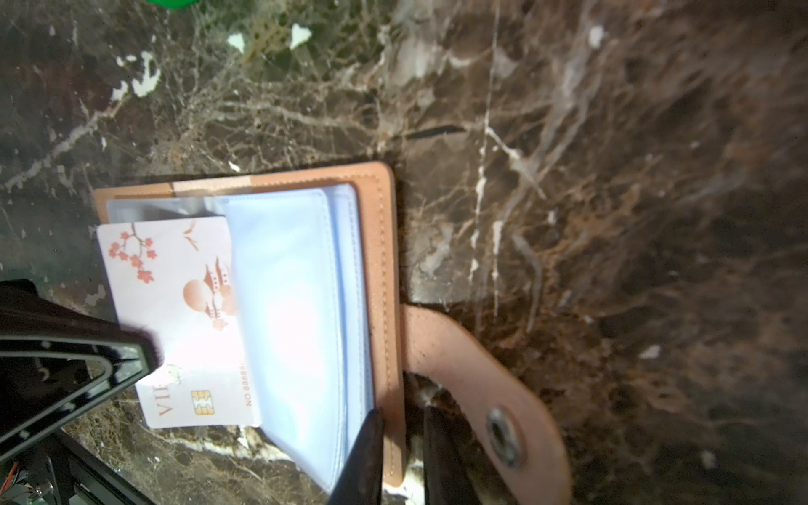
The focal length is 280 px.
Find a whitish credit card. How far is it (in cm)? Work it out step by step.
Location: (175, 306)
Endpoints: (161, 220), (194, 426)
Apparent span = √((194 − 161)² + (426 − 220)²) = 209 px
Real span ≈ 8.8 cm
Distance = focal length × real span / apparent span = 280 × 8.8 / 209 = 11.8 cm
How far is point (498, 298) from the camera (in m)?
0.08
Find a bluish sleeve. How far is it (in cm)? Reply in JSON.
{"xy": [298, 298], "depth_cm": 9.4}
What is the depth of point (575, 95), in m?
0.07
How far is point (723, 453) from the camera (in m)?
0.07
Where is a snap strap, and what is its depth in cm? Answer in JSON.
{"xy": [498, 433], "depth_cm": 8.6}
